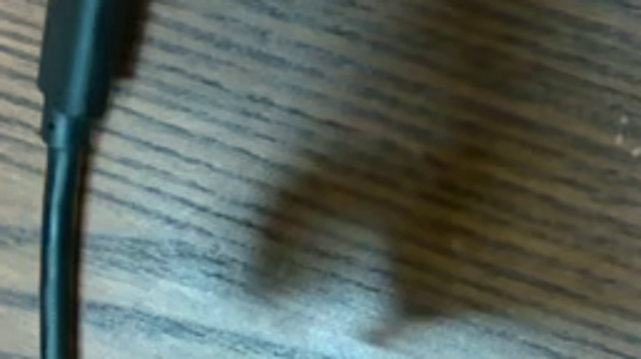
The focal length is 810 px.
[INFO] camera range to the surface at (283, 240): 0.111 m
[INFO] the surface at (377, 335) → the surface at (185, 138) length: 0.038 m
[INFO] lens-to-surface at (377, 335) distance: 0.114 m
